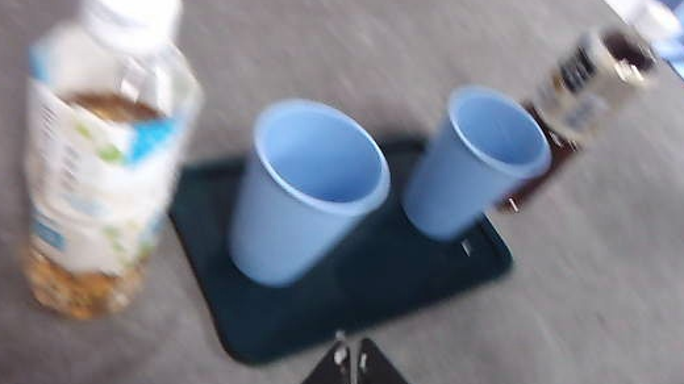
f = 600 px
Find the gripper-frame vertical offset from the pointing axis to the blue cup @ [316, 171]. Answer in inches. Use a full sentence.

The up/down move of the end effector in its own frame that lines it up with the blue cup @ [316, 171] is 1.7 in down.

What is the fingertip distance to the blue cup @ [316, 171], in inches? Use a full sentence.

The blue cup @ [316, 171] sits 11.4 in from the gripper's fingertips.

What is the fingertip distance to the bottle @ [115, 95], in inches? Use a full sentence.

The bottle @ [115, 95] sits 6.5 in from the gripper's fingertips.

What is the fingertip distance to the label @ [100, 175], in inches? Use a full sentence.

The label @ [100, 175] sits 6.9 in from the gripper's fingertips.

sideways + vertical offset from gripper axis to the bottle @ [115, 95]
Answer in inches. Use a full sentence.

In gripper coordinates, pointing the fingers straight at the bottle @ [115, 95] calls for a shift of 3.7 in left and 1.3 in up.

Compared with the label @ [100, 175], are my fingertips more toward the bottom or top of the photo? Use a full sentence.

The fingertips are closer to the bottom edge than the label @ [100, 175].

